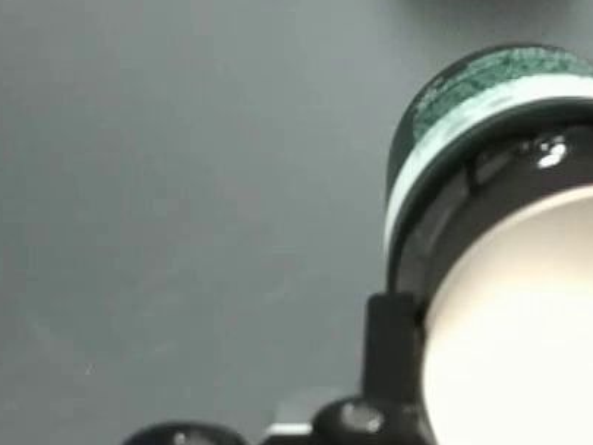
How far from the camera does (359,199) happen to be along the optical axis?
0.37m

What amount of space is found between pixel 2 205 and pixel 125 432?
103 millimetres

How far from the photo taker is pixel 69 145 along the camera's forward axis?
14.81 inches

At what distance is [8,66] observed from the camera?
0.36 m

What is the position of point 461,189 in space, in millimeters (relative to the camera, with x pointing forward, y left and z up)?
(172, -27, 5)

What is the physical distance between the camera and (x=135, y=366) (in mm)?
415

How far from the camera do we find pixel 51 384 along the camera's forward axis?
422mm

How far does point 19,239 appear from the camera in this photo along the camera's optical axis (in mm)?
395

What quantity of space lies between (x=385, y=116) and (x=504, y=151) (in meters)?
0.19

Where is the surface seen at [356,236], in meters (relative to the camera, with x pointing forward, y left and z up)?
(0.381, -0.022, -0.005)

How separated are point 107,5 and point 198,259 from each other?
95mm

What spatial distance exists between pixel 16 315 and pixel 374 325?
0.28 m

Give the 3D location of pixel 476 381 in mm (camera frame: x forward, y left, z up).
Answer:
(155, -26, -23)

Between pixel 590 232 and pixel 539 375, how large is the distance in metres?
0.02

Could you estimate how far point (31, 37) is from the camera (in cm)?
35.9

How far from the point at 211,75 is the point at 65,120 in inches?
2.09

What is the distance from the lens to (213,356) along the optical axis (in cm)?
40.9

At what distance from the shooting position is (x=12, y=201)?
388 millimetres

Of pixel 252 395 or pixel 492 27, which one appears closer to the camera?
pixel 492 27
